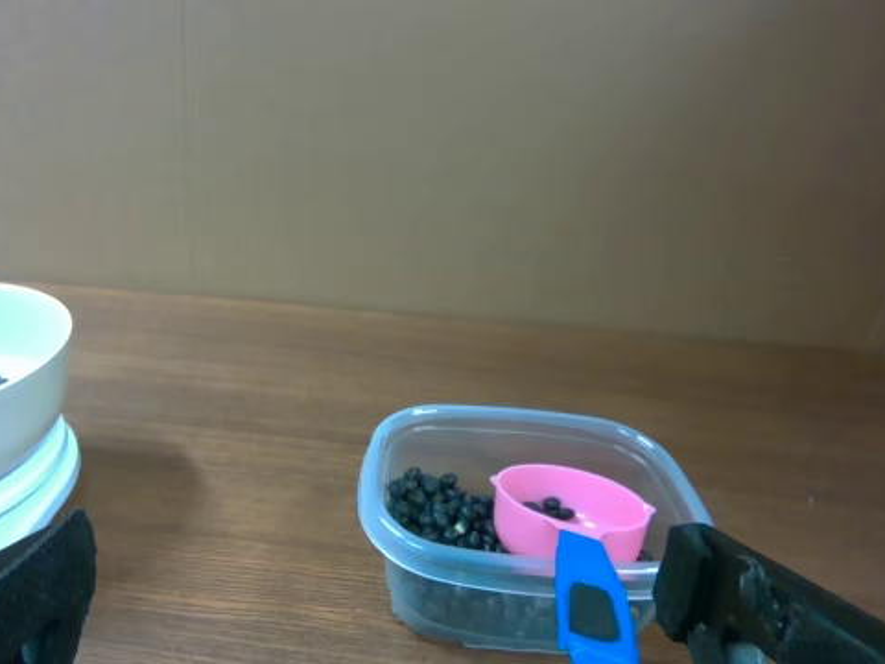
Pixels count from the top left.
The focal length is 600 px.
How far must the end effector move forward until its tips are level with the pink scoop? (Unit: mm) Answer: 180 mm.
Measure how far the blue handle sits above or below the gripper's centerline in the wrist view. (Unit: mm) Answer: Down by 96 mm.
Which side would I find the pink scoop on relative to my fingers, left or right? Answer: Right.
Checking alignment with the blue handle: does the arm go left or right? Answer: Right.
Tell me the along-axis distance from the gripper's tips to the blue handle. (Unit: mm) Answer: 64 mm.
